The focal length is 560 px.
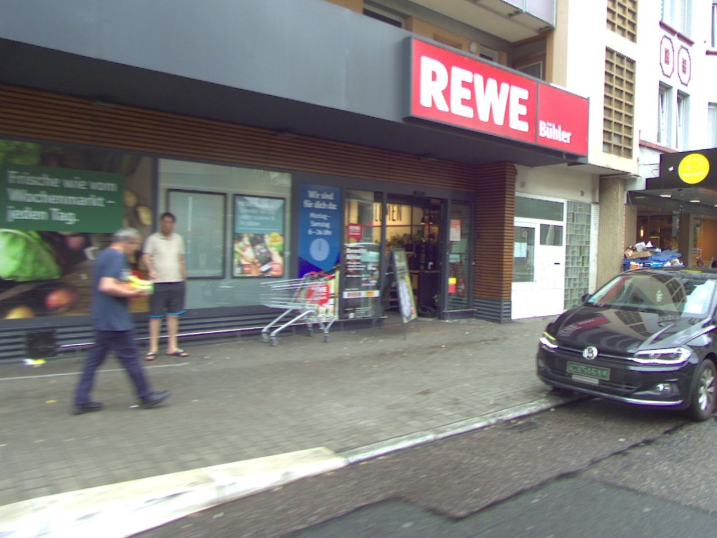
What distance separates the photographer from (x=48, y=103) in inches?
274

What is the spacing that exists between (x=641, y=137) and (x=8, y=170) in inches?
514

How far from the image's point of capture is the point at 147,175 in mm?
7733

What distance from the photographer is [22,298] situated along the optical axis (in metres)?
6.91

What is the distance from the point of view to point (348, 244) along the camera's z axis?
979cm

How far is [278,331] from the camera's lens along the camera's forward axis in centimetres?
901

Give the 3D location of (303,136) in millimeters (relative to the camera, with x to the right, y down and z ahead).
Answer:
(-876, -2082, 9114)

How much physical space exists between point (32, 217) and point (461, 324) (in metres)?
7.18

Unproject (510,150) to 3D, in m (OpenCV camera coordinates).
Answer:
(2.83, -2.12, 10.26)

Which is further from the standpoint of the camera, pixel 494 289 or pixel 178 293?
pixel 494 289

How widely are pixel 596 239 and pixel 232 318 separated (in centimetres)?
947

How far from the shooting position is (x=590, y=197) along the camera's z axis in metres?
13.4

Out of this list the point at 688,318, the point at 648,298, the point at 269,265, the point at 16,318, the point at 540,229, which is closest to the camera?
the point at 688,318

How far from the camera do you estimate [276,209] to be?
893cm

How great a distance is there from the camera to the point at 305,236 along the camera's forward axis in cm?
928

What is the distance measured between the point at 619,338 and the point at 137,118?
6.47m

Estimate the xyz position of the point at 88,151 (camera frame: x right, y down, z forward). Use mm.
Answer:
(-3423, -1433, 7248)

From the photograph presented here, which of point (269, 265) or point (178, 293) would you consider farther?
point (269, 265)

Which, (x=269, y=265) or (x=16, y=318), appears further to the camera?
(x=269, y=265)

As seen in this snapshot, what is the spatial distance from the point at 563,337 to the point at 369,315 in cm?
472

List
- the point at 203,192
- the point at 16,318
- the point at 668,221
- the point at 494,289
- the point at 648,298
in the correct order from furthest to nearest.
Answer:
the point at 668,221 > the point at 494,289 > the point at 203,192 > the point at 648,298 > the point at 16,318

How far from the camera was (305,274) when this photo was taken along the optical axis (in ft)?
30.2

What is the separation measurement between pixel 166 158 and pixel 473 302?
22.2ft
